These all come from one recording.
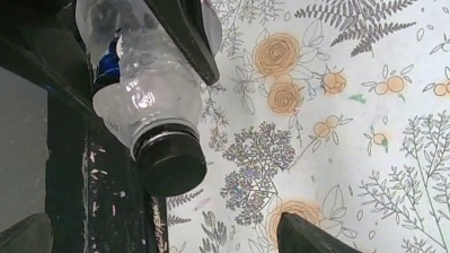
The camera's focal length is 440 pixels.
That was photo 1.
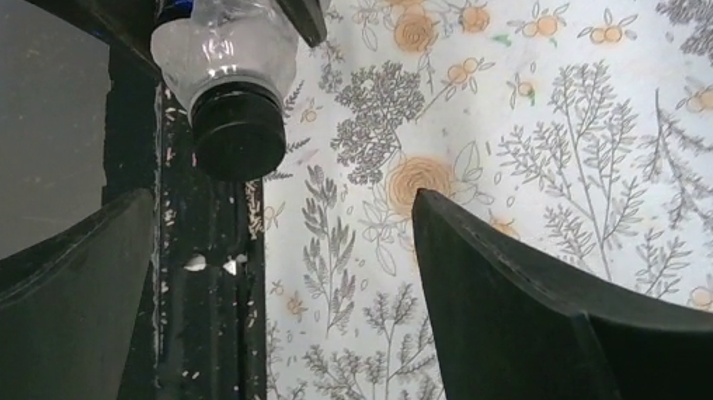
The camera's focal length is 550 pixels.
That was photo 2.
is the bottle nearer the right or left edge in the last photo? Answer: left
